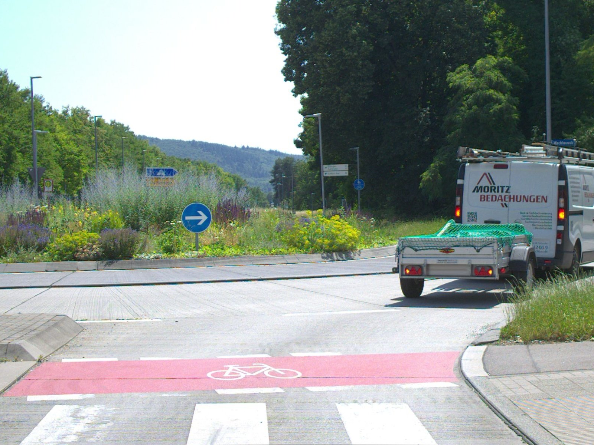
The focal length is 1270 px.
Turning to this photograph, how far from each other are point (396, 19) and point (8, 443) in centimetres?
6327

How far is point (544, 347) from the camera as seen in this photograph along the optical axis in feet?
39.9

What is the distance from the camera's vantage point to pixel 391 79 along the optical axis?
7805cm

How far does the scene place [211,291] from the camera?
62.6ft

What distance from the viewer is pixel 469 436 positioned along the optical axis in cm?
803

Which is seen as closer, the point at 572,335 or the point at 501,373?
the point at 501,373

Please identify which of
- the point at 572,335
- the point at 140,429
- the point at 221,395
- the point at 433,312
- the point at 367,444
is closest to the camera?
the point at 367,444

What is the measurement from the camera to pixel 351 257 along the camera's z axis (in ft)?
83.9

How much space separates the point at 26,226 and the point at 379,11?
155 ft

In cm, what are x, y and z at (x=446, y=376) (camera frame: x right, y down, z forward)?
(126, 129, 1073)

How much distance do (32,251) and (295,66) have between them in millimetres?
50582

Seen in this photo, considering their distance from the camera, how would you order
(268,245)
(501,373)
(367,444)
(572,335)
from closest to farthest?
(367,444) < (501,373) < (572,335) < (268,245)

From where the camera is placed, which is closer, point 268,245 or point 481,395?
point 481,395

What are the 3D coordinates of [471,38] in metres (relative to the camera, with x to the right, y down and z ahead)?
(9.42, -9.89, 68.44)

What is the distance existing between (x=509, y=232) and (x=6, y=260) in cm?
1039

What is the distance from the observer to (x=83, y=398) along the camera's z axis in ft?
31.2

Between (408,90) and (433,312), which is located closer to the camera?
(433,312)

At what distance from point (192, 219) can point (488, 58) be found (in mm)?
46139

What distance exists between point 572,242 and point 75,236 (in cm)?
978

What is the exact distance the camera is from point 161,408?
9.02 m

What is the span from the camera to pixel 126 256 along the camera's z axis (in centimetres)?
2387

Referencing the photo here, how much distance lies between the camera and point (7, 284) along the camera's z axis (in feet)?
67.5

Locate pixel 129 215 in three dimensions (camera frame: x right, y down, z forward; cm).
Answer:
(-353, -15, 2681)
